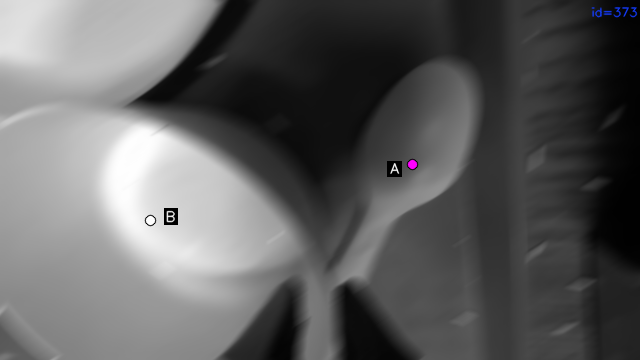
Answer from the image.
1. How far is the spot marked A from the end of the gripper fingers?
0.052 metres.
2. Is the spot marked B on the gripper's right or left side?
Left.
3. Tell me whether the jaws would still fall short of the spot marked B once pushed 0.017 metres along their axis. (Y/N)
Y.
